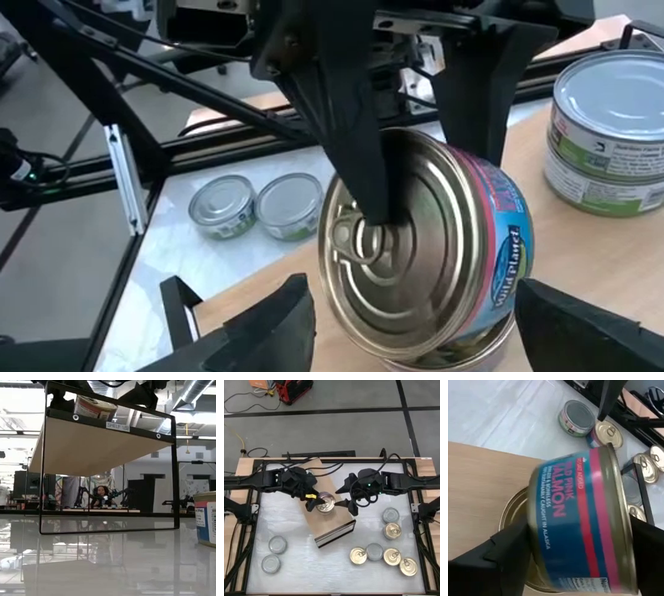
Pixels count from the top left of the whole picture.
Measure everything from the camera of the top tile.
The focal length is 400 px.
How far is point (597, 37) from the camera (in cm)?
60.2
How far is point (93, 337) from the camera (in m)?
0.456
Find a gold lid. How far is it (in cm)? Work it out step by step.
Location: (408, 272)
Opposite edges: (401, 129), (401, 359)
Apparent span = 359 − 129 = 230 px
Real span ≈ 8.6 cm
Distance from the camera = focal length × real span / apparent span = 400 × 8.6 / 230 = 15.0 cm
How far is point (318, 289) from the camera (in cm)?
26.2
